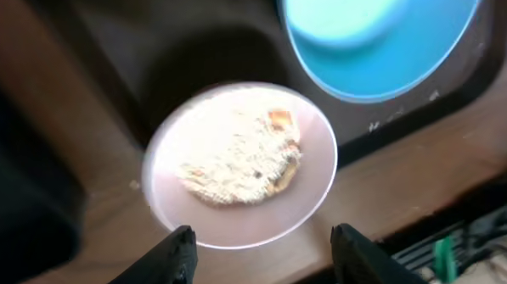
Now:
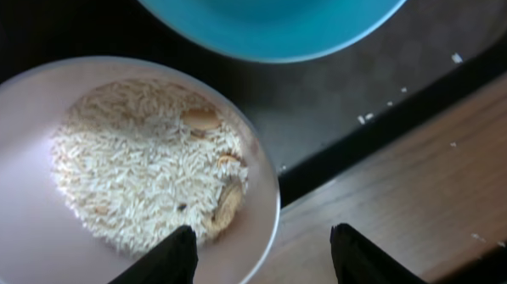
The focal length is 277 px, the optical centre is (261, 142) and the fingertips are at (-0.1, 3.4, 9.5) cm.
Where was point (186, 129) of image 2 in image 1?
[271, 124]
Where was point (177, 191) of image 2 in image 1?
[258, 164]
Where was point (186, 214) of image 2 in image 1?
[260, 180]
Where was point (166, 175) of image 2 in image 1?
[252, 154]
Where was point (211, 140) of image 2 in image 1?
[285, 133]
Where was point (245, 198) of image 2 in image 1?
[297, 172]
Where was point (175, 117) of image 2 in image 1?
[265, 115]
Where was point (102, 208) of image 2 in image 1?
[198, 172]
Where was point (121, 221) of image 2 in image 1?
[210, 182]
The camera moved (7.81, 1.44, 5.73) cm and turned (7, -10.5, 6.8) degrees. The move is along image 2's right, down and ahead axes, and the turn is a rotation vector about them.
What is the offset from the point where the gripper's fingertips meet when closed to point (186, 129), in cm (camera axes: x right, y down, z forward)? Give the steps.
In image 1: (271, 124)
Lens distortion: small
With the camera's turn undone = (271, 124) rotated by (-7, 10.5, -6.8) degrees = (322, 154)
Shift in x = 322 − 186 = 136 px
Pixels from centre = 322 − 261 = 61 px
Depth = (focal length × move right − pixels from centre × move ahead) ÷ shift = (277 × 7.81 − 61 × 5.73) ÷ 136 = (2163.37 − 349.53) ÷ 136 = 1813.84 ÷ 136 = 13.3 cm
Right of the camera = (x − centre x) × depth ÷ focal length = (186 − 261) × 13.3 ÷ 277 = -3.6 cm
Down from the camera = (y − centre y) × depth ÷ focal length = (129 − 142) × 13.3 ÷ 277 = -0.6 cm
Offset = (right, down, depth) − fingertips = (-3.6, -0.6, 13.3) − (-0.1, 3.4, 9.5) = (-3.5, -4.0, 3.8) cm
Between the fingers? no
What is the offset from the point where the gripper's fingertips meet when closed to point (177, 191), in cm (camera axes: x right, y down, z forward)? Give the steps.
In image 1: (258, 164)
Lens distortion: small
With the camera's turn undone = (258, 164) rotated by (-7, 10.5, -6.8) degrees = (314, 196)
Shift in x = 314 − 177 = 137 px
Pixels from centre = 314 − 261 = 53 px
Depth = (focal length × move right − pixels from centre × move ahead) ÷ shift = (277 × 7.81 − 53 × 5.73) ÷ 137 = (2163.37 − 303.69) ÷ 137 = 1859.68 ÷ 137 = 13.6 cm
Right of the camera = (x − centre x) × depth ÷ focal length = (177 − 261) × 13.6 ÷ 277 = -4.1 cm
Down from the camera = (y − centre y) × depth ÷ focal length = (191 − 142) × 13.6 ÷ 277 = 2.4 cm
Offset = (right, down, depth) − fingertips = (-4.1, 2.4, 13.6) − (-0.1, 3.4, 9.5) = (-4.0, -1.0, 4.1) cm
Between the fingers? no
